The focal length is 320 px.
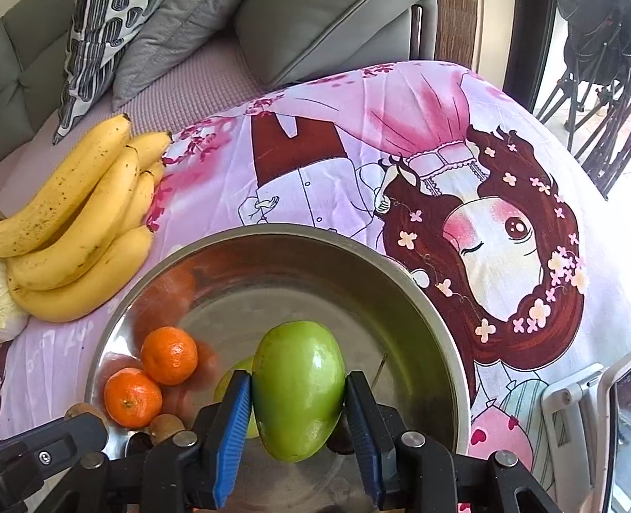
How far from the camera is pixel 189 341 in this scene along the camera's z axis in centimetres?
17.8

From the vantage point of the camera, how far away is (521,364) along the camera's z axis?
0.150 metres

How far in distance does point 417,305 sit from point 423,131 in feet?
0.579

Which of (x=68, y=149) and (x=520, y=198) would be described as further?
(x=68, y=149)

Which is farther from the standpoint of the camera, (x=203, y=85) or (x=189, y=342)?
(x=203, y=85)

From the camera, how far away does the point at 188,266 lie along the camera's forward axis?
0.197 meters

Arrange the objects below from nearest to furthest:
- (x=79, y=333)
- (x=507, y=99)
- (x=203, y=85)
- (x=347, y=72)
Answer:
(x=79, y=333) → (x=507, y=99) → (x=347, y=72) → (x=203, y=85)

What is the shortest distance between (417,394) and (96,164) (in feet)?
0.874

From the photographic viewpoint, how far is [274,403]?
99mm

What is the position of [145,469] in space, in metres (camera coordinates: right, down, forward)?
(-0.040, 0.050, 0.055)

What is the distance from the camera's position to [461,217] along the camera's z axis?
20.3 cm

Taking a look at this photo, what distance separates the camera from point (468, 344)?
0.162 m

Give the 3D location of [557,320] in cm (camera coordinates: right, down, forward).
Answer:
(15.7, 3.5, 15.8)

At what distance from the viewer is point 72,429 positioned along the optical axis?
0.086 meters

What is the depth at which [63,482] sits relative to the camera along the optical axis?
4.2 cm

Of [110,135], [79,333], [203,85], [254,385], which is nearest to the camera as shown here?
[254,385]

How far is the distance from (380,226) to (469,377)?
112mm

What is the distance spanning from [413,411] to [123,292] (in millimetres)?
238

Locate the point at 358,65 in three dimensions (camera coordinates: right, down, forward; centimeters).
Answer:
(5.9, -24.9, 35.5)

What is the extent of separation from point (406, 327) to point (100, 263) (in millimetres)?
237

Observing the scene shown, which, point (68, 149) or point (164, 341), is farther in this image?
point (68, 149)

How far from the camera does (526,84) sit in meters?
0.543

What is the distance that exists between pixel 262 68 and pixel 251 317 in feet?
1.035
